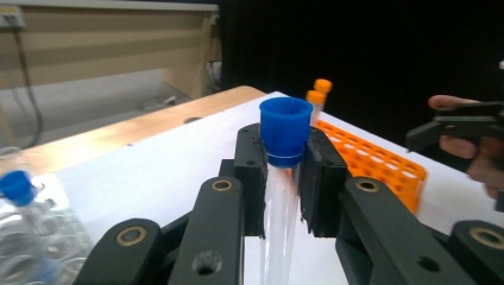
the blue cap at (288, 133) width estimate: 0.02 m
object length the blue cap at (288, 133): 0.03 m
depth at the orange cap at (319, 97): 0.33 m
